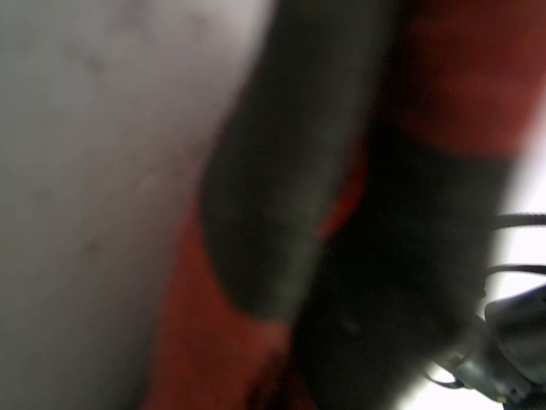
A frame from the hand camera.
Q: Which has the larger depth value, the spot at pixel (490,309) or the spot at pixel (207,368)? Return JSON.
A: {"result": "spot at pixel (490,309)"}
